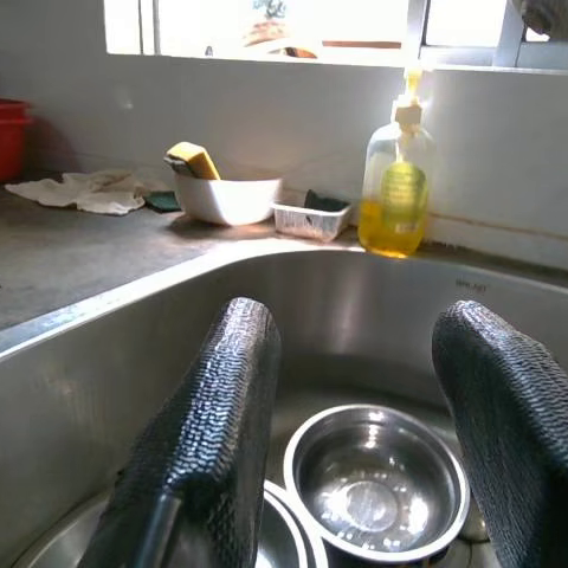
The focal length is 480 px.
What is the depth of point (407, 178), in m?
0.477
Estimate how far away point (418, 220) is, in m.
0.504
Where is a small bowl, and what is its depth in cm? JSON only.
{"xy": [375, 479], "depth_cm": 47.5}
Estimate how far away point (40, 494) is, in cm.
29.8
